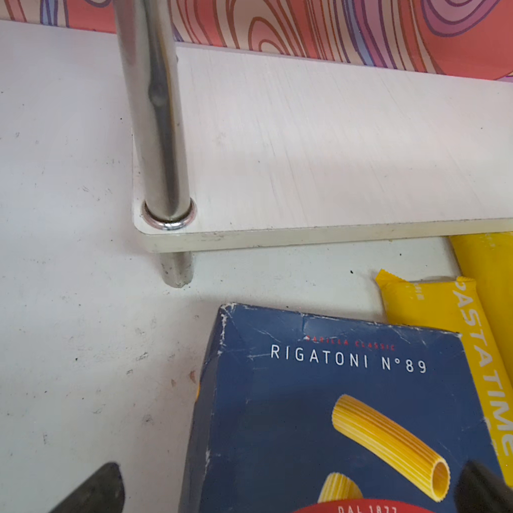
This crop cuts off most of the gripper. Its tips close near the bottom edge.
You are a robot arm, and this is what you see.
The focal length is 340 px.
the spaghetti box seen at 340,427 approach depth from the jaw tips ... 2 in
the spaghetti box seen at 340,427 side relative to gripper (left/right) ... right
